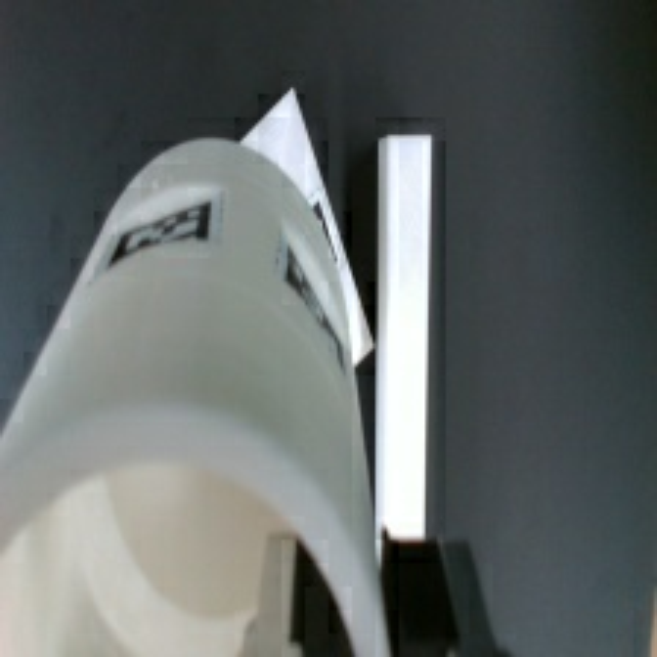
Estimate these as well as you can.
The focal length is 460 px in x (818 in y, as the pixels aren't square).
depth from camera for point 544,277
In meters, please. That's 0.26 m.
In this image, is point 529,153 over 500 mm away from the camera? no
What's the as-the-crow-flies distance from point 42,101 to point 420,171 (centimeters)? About 19 cm, straight-line.
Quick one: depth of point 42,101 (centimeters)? Point 42,101 sits about 23 cm away.
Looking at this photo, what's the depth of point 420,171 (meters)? It's about 0.22 m away.
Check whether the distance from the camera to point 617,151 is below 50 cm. yes
